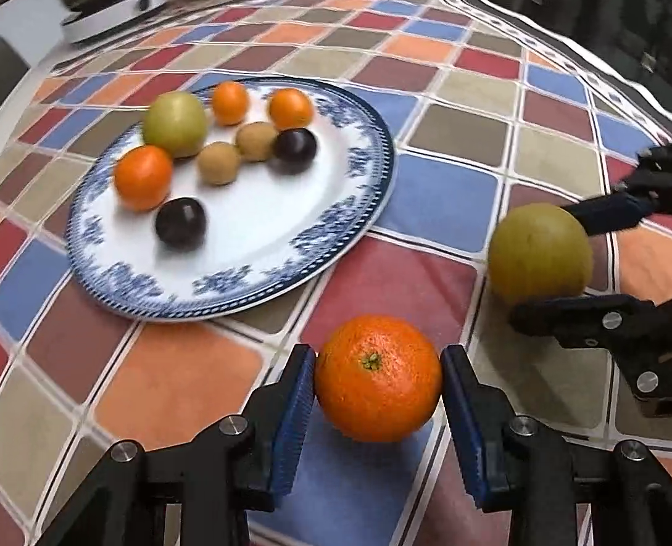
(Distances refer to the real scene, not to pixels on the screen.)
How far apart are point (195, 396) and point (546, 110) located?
0.329 metres

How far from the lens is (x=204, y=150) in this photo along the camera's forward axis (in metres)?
0.209

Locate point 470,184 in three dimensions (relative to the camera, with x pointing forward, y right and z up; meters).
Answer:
(0.215, 0.081, 0.053)

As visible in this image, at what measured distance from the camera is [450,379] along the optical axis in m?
0.104

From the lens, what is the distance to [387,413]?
10.3cm

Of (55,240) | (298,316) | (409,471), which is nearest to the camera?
(409,471)

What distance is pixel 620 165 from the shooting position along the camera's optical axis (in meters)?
0.228

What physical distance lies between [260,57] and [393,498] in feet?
1.284

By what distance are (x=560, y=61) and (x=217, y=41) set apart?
42.0cm

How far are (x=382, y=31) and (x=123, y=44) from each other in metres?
0.419

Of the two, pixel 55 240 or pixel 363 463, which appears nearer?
pixel 363 463

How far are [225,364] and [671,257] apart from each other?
0.881 feet

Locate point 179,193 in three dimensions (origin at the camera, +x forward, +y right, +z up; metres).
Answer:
(0.221, -0.100, 0.049)

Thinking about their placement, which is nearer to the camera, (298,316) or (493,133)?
(298,316)

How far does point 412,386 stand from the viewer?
0.105 m

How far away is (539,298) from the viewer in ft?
0.450

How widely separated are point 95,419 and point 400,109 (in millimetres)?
282

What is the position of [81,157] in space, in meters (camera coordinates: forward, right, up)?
(0.270, -0.229, 0.098)

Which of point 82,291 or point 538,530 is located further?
point 82,291

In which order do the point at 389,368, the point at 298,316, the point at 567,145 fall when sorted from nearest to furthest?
1. the point at 389,368
2. the point at 298,316
3. the point at 567,145

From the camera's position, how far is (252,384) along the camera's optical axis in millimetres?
154

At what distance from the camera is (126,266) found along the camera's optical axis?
0.184 metres

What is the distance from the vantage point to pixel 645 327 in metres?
0.089
